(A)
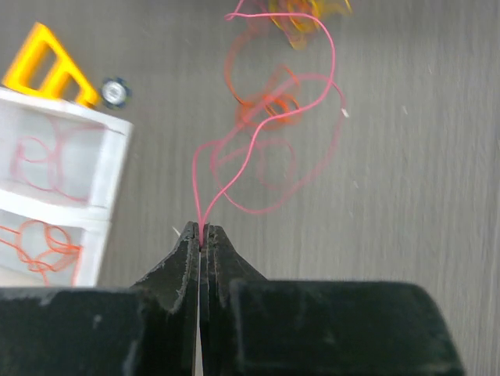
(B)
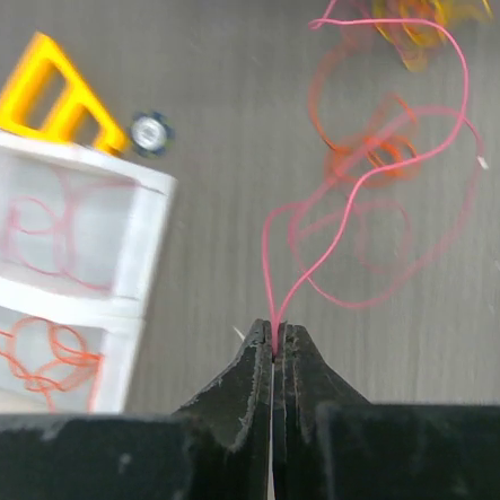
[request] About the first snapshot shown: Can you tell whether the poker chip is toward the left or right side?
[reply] left
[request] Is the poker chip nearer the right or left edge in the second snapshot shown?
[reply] left
